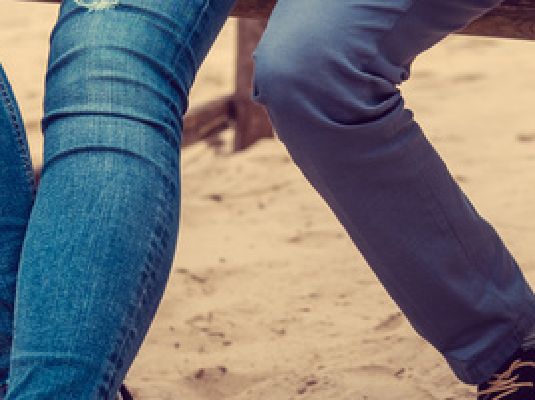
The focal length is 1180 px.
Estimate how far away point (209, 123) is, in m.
4.44
